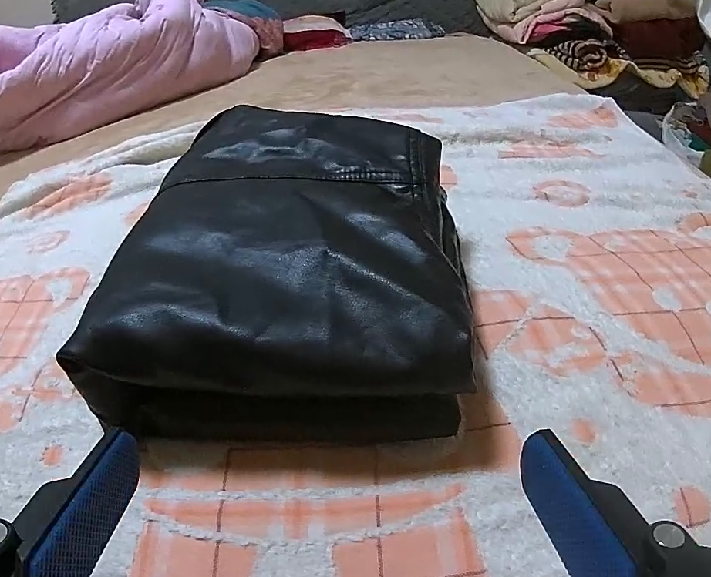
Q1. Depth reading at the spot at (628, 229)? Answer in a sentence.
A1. The spot at (628, 229) is at a depth of 379 millimetres.

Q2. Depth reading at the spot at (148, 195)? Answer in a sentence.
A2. The spot at (148, 195) is at a depth of 549 millimetres.

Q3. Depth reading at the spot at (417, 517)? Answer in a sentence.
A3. The spot at (417, 517) is at a depth of 197 millimetres.

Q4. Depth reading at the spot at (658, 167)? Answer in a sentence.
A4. The spot at (658, 167) is at a depth of 489 millimetres.

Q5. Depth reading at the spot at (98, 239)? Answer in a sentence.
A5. The spot at (98, 239) is at a depth of 459 millimetres.

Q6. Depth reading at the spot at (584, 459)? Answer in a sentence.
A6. The spot at (584, 459) is at a depth of 204 millimetres.

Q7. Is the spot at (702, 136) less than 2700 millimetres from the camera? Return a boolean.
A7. true

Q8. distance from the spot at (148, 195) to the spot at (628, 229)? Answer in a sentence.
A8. The spot at (628, 229) lies at a distance from the spot at (148, 195) of about 542 millimetres.

